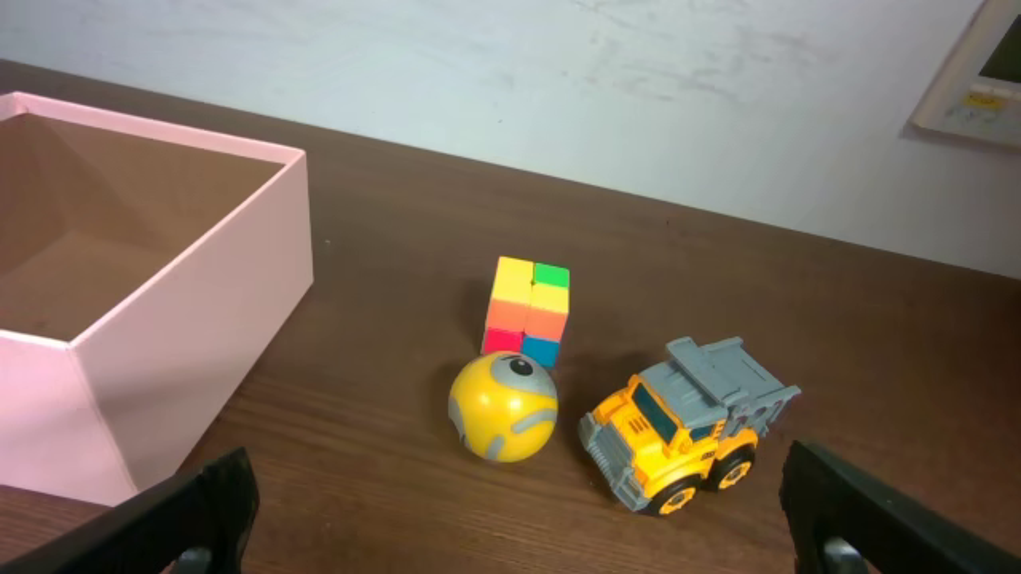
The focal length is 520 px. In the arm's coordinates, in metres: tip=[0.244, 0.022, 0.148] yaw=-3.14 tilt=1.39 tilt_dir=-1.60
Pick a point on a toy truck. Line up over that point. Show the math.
Toy truck: pixel (672, 436)
Going straight down, the gripper lands: below the picture
Error right in the picture ≈ 0.099 m
Error up in the picture ≈ 0.105 m
Picture right, in the arm's axes = (cos(yaw), sin(yaw)) = (cos(-3.14), sin(-3.14)) = (-1.000, -0.002)
Picture up, in the arm's axes = (-sin(yaw), cos(yaw)) = (0.002, -1.000)
Move = error right × picture right + error up × picture up = 0.099 × (-1.000, -0.002) + 0.105 × (0.002, -1.000) = (-0.099, -0.105) m
New position = tip + move = (0.244, 0.022) + (-0.099, -0.105) = (0.145, -0.083) m
Distance to move = √((-0.099)² + (-0.105)²) = 0.144 m
Lined up to begin with (within 0.02 m)? 0.144 ≥ 0.02, so no
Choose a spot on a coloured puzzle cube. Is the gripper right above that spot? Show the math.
Coloured puzzle cube: pixel (527, 319)
Going straight down, the gripper lands: below the picture
Error right in the picture ≈ 0.032 m
Error up in the picture ≈ 0.196 m
Picture right, in the arm's axes = (cos(yaw), sin(yaw)) = (cos(-3.14), sin(-3.14)) = (-1.000, -0.002)
Picture up, in the arm's axes = (-sin(yaw), cos(yaw)) = (0.002, -1.000)
Move = error right × picture right + error up × picture up = 0.032 × (-1.000, -0.002) + 0.196 × (0.002, -1.000) = (-0.032, -0.196) m
New position = tip + move = (0.244, 0.022) + (-0.032, -0.196) = (0.212, -0.174) m
Distance to move = √((-0.032)² + (-0.196)²) = 0.199 m
Lined up (within 0.02 m)? 0.199 ≥ 0.02, so no
